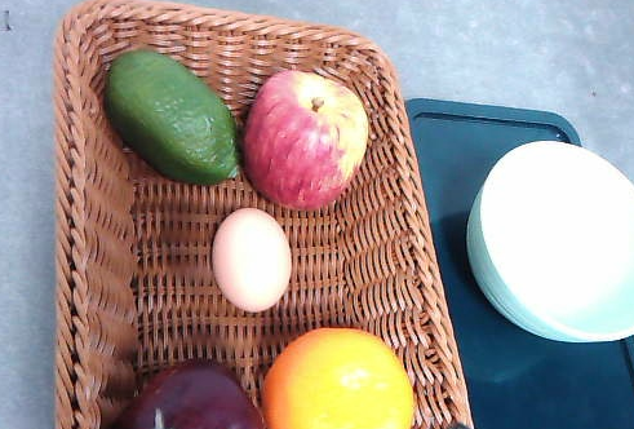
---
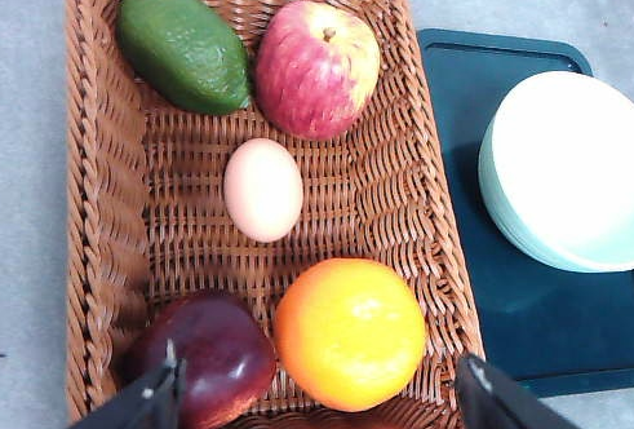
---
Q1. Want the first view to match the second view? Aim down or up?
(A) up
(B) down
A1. (B)

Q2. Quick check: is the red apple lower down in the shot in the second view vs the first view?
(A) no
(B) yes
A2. (A)

